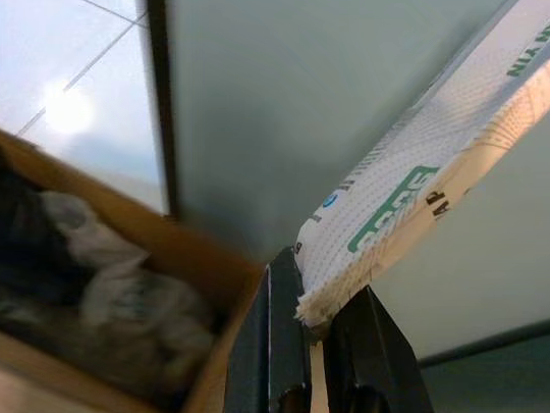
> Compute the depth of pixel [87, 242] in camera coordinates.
19.7 in
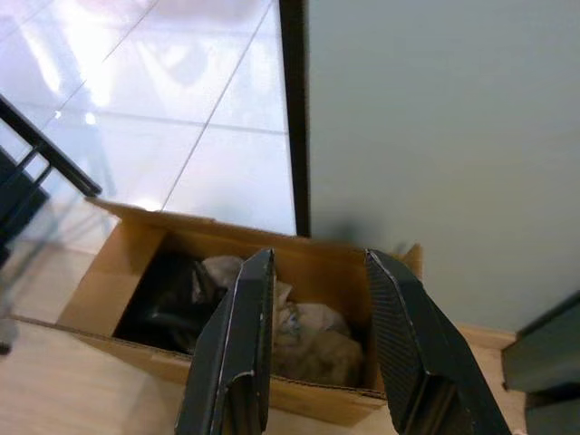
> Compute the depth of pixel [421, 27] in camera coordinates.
10.9 in
